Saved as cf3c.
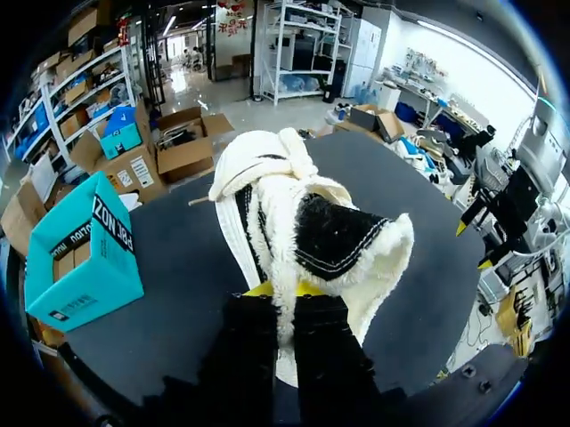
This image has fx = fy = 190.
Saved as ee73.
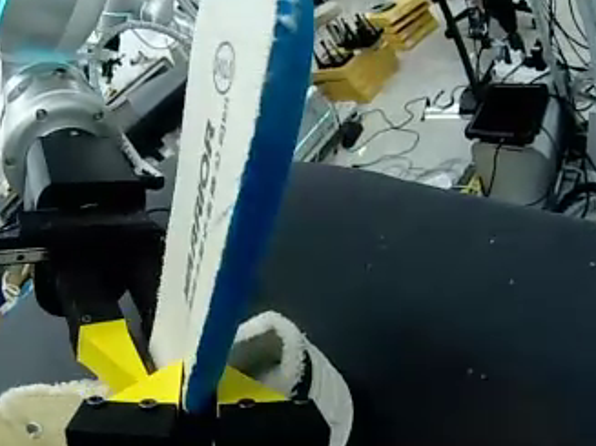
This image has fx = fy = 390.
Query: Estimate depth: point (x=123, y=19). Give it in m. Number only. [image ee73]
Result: 1.13
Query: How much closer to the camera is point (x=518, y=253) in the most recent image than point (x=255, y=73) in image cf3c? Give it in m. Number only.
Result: 2.36
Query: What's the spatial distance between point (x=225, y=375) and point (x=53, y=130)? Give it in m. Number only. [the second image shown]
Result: 0.21
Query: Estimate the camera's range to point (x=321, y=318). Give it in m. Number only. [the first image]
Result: 0.07
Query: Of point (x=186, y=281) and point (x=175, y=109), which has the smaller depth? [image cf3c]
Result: point (x=186, y=281)
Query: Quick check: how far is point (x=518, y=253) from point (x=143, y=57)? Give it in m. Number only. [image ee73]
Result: 4.29
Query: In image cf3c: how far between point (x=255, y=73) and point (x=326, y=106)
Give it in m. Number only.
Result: 1.35
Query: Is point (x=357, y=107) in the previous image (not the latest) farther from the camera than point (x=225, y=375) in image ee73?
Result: Yes.
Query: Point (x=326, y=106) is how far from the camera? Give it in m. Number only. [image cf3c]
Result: 2.83
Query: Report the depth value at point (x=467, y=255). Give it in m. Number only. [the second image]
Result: 0.19
